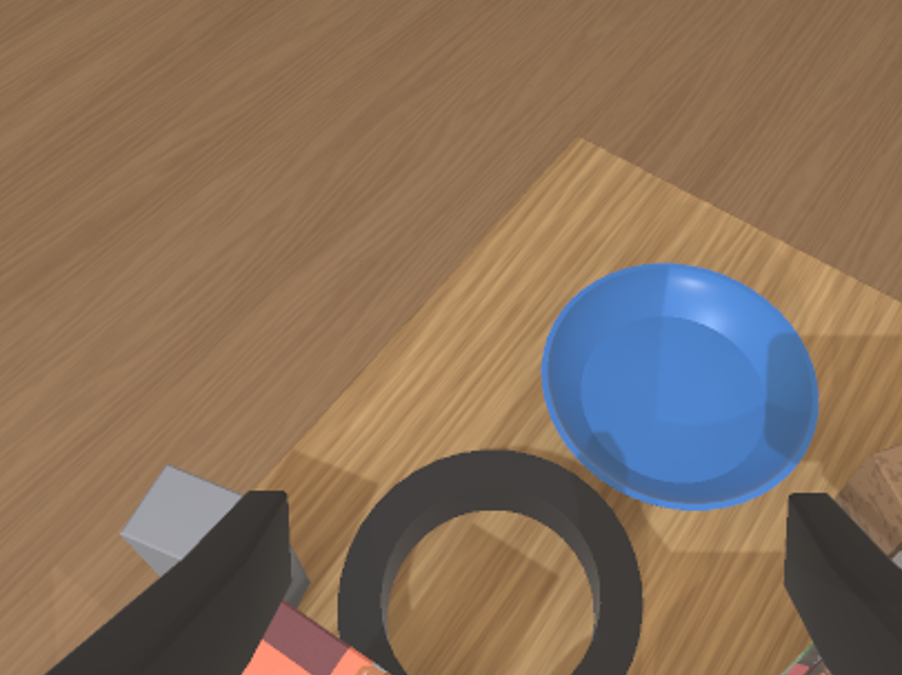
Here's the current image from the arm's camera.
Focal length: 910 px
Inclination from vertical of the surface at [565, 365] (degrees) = 45°
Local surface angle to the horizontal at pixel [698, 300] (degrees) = 43°
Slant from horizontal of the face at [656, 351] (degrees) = 0°
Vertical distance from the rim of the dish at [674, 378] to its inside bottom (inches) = 0.7 in
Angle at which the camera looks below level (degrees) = 59°
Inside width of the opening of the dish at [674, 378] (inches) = 4.3 in
